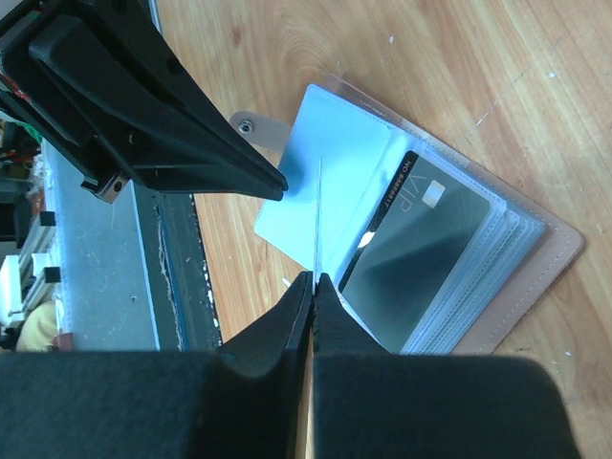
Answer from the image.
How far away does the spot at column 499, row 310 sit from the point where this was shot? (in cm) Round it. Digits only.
17
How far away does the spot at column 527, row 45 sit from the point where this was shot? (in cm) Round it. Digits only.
16
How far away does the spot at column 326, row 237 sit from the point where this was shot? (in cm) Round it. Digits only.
23
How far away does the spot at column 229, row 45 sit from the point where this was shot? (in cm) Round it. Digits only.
34
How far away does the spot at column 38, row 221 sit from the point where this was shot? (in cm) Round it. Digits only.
79
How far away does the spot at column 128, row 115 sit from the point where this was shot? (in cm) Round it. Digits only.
18
